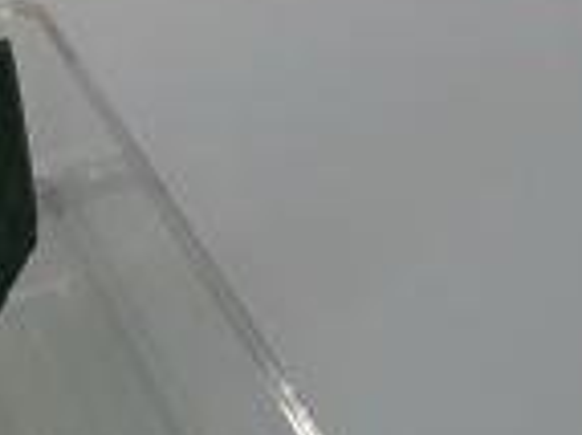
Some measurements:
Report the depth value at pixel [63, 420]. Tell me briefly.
In camera coordinates, pixel [63, 420] has a depth of 0.240 m.
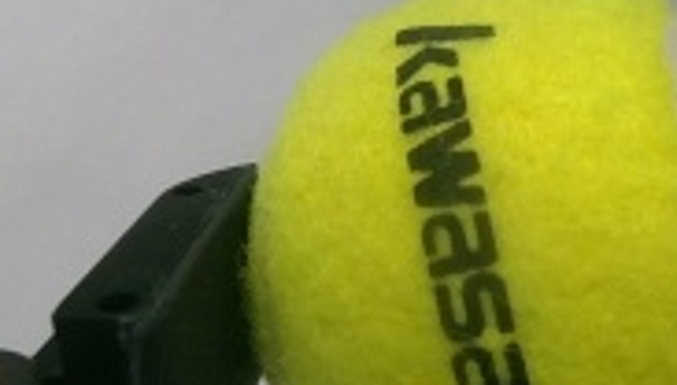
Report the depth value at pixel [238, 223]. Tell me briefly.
In camera coordinates, pixel [238, 223] has a depth of 0.102 m.
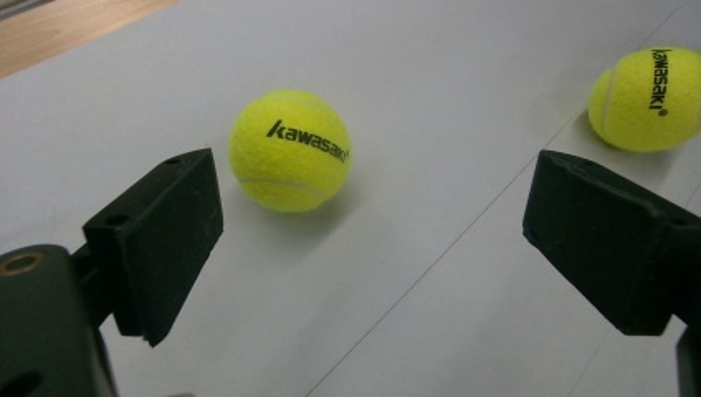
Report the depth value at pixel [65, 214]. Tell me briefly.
In camera coordinates, pixel [65, 214] has a depth of 0.202 m.
